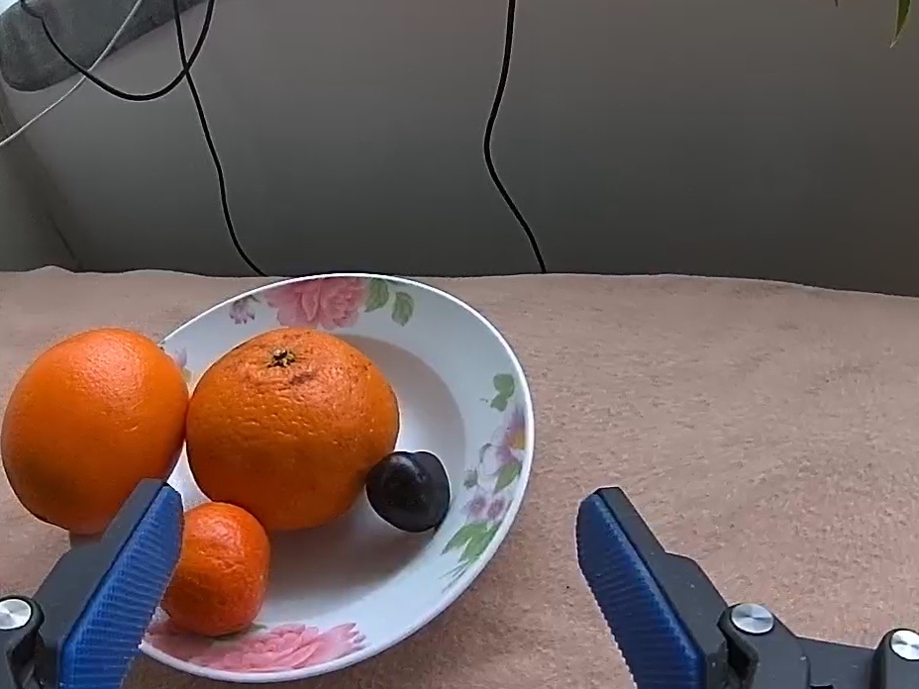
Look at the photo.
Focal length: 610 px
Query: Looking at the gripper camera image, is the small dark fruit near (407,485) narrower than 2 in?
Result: yes
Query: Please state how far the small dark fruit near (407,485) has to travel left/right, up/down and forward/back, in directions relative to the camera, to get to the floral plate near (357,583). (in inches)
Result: left 0.6, down 1.3 and forward 0.0
